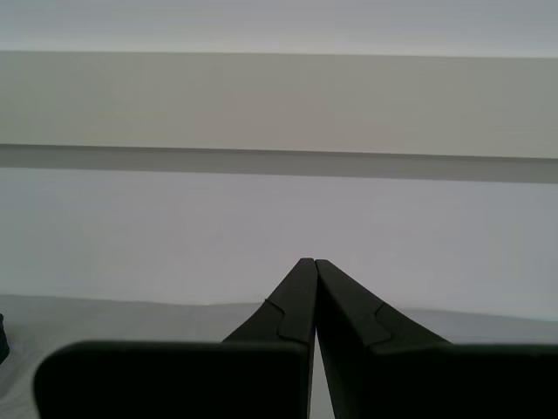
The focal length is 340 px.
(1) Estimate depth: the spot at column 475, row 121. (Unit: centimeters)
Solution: About 37.9 cm.
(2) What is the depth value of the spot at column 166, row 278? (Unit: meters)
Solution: About 0.506 m.
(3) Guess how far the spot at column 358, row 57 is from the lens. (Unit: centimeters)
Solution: About 35.7 cm.
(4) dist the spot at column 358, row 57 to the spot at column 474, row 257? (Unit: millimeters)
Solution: About 314 mm.
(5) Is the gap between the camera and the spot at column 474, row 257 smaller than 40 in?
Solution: Yep.
